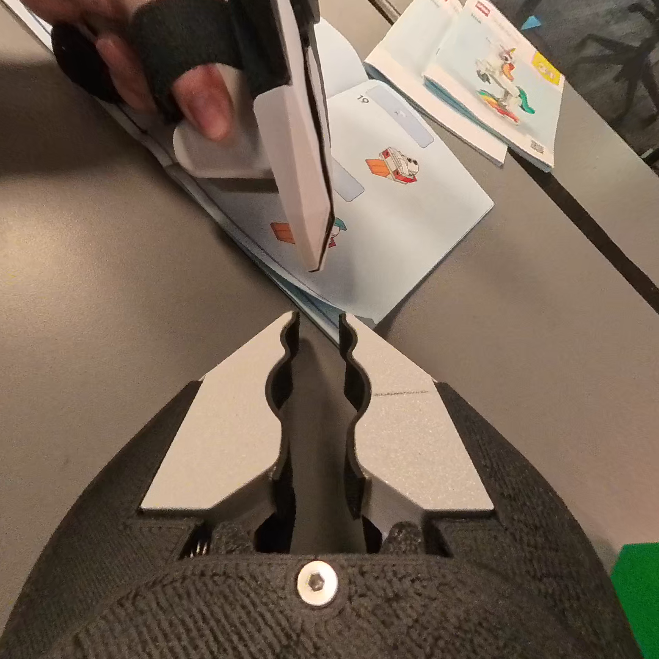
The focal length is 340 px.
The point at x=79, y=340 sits 0.13 m from the camera.
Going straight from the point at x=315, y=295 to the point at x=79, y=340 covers 0.10 m.
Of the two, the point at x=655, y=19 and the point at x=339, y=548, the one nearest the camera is the point at x=339, y=548.
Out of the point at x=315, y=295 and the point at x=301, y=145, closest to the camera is the point at x=301, y=145.
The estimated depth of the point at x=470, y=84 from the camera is 0.29 m.
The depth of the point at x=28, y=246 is 0.14 m.
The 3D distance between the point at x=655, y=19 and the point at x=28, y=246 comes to 2.96 m.
